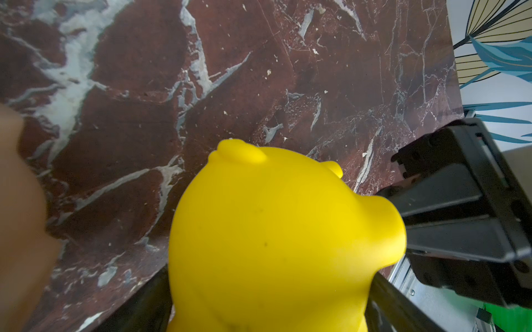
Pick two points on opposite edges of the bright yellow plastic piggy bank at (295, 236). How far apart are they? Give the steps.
True size ≈ 9.8 cm
Edges: (170, 235), (405, 237)
Apparent size = √((405 - 170)² + (237 - 235)²) = 235 px
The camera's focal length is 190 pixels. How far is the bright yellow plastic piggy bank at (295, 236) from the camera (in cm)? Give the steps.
Depth = focal length × true size / apparent size = 190 × 9.8 / 235 = 7.9 cm
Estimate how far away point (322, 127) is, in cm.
21.1
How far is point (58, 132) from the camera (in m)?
0.11
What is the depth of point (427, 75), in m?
0.33
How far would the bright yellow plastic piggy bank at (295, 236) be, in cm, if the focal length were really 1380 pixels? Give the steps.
Depth = focal length × true size / apparent size = 1380 × 9.8 / 235 = 57.5 cm
